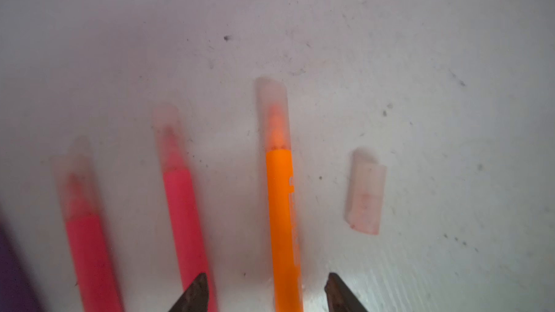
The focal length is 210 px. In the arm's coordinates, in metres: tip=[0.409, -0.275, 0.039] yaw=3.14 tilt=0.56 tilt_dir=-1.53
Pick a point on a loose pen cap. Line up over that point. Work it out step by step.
Loose pen cap: at (365, 196)
Spot straight below the gripper: (266, 266)
Error right in the image ≈ 0.058 m
Error up in the image ≈ 0.038 m
Image right, in the arm's axes = (cos(yaw), sin(yaw)) = (cos(3.14), sin(3.14)) = (-1.000, 0.002)
Image up, in the arm's axes = (-sin(yaw), cos(yaw)) = (-0.002, -1.000)
Move = error right × image right + error up × image up = 0.058 × (-1.000, 0.002) + 0.038 × (-0.002, -1.000) = (-0.058, -0.038) m
Goal = tip + move = (0.409, -0.275) + (-0.058, -0.038) = (0.351, -0.313) m
Length of the move = √((-0.058)² + (-0.038)²) = 0.069 m
Lined up before the move (within 0.02 m)? 0.069 ≥ 0.02, so no
